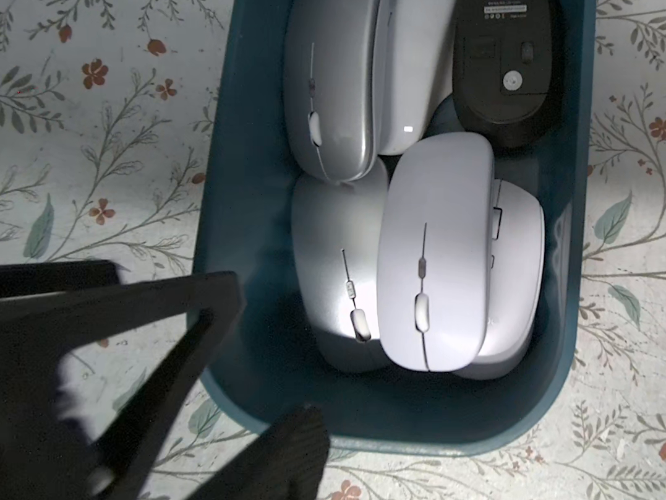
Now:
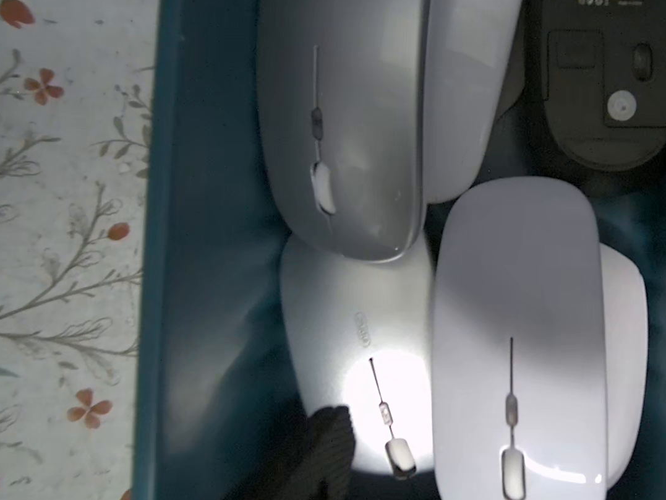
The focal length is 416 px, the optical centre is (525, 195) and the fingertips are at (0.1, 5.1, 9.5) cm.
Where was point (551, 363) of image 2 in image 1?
[450, 240]
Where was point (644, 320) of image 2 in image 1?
[541, 237]
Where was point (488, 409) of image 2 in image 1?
[409, 270]
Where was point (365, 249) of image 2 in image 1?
[339, 170]
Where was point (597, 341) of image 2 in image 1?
[480, 229]
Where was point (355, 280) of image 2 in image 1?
[340, 205]
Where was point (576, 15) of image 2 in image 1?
[482, 26]
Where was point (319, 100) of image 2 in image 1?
[313, 74]
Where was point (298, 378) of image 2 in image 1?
[298, 270]
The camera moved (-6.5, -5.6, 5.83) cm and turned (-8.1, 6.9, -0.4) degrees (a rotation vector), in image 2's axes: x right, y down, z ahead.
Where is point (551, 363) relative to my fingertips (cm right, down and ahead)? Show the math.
In image 1: (450, 240)
Lens distortion: small
Corrected for the turn = (450, 240) rotated by (8.1, -6.9, 0.4) degrees = (397, 181)
Shift in y = 181 − 363 = -182 px
Pixels from centre = 181 − 195 = -14 px
Depth = (focal length × move down − pixels from centre × move ahead) ÷ shift = (416 × (-5.6) − (-14) × 5.83) ÷ (-182) = (-2329.6 − (-81.62)) ÷ (-182) = -2247.98 ÷ (-182) = 12.4 cm
Right of the camera ≈ 0.8 cm
Down from the camera ≈ 4.7 cm
Offset = (right, down, depth) − fingertips = (0.8, 4.7, 12.4) − (0.1, 5.1, 9.5) = (0.7, -0.4, 2.9) cm
Would the fingertips close on that exact spot? no
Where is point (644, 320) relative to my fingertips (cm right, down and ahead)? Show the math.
In image 1: (541, 237)
Lens distortion: small
Corrected for the turn = (541, 237) rotated by (8.1, -6.9, 0.4) degrees = (491, 178)
Shift in x = 491 − 644 = -153 px
Pixels from centre = 491 − 525 = -34 px
Depth = (focal length × move right − pixels from centre × move ahead) ÷ shift = (416 × (-6.5) − (-34) × 5.83) ÷ (-153) = (-2704 − (-198.22)) ÷ (-153) = -2505.78 ÷ (-153) = 16.4 cm
Right of the camera ≈ 4.6 cm
Down from the camera ≈ 4.6 cm
Offset = (right, down, depth) − fingertips = (4.6, 4.6, 16.4) − (0.1, 5.1, 9.5) = (4.5, -0.5, 6.9) cm
Would the fingertips close on that exact spot? no
